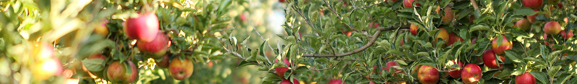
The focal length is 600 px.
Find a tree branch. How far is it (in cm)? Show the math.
Position in the image: (361, 48)
Edges: (303, 56), (407, 25)
Size in pixels = √((407 - 303)² + (56 - 25)²) = 109 px
Actual size ≈ 38.0 cm
Distance = focal length · actual size / size in pixels = 600 · 38.0 / 109 = 209.2 cm
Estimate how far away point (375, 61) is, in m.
1.962
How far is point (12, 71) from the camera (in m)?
1.164
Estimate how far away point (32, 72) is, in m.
1.130
